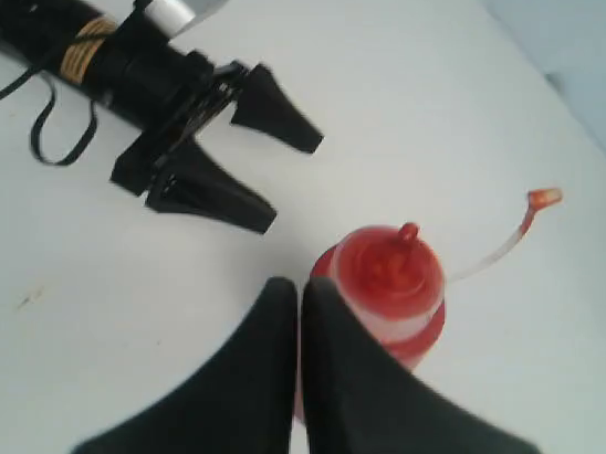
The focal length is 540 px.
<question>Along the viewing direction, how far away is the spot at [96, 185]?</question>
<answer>Roughly 0.461 metres.</answer>
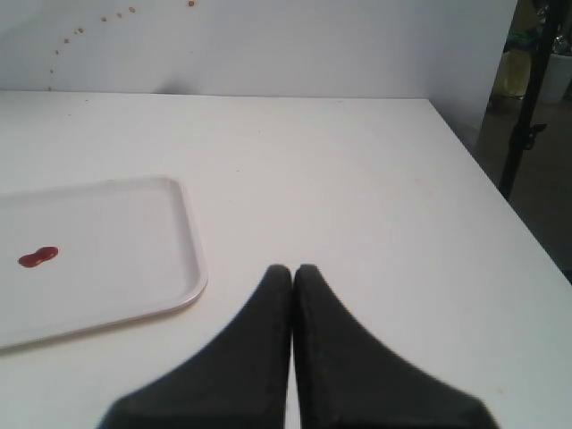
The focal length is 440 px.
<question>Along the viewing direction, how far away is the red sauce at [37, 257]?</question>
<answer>Roughly 0.377 metres.</answer>
